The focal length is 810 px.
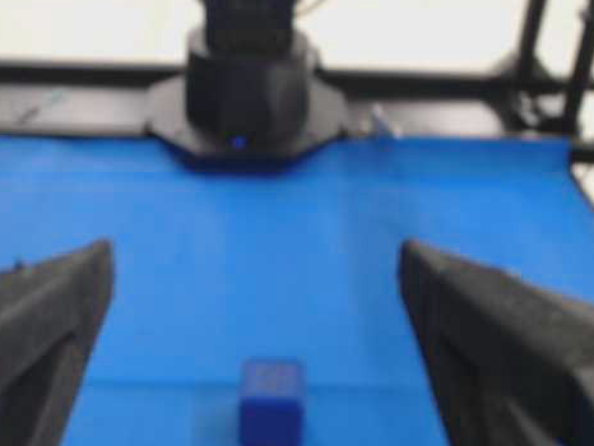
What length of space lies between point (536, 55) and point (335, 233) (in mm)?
444

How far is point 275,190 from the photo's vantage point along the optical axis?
2.430 ft

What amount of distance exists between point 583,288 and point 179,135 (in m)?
0.379

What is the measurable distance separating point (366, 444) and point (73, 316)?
391 mm

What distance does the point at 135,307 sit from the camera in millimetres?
600

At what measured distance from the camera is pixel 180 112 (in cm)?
80.1

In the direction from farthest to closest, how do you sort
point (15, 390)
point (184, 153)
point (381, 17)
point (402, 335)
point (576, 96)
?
point (381, 17) → point (576, 96) → point (184, 153) → point (402, 335) → point (15, 390)

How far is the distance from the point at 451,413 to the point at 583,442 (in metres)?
0.047

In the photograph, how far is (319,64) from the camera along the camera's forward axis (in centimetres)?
93.7

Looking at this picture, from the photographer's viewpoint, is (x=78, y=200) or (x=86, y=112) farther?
(x=86, y=112)

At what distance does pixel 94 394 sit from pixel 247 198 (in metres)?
0.262

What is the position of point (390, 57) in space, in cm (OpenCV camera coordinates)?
(28.5, -50.3, 250.0)

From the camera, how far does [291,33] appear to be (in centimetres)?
76.5

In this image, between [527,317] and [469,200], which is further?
[469,200]

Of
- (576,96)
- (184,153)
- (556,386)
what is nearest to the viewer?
(556,386)

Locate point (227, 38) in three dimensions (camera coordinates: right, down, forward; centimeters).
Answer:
(-6.5, -17.2, 75.5)

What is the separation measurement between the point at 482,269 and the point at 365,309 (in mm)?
483

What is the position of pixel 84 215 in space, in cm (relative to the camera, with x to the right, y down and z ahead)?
(-18.3, -0.6, 69.1)

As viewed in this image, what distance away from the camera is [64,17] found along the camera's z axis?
2.784 metres

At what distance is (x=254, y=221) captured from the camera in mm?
701

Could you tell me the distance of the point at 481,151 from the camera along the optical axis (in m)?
0.789

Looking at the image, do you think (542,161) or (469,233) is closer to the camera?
(469,233)

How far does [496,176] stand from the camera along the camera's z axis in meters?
0.786
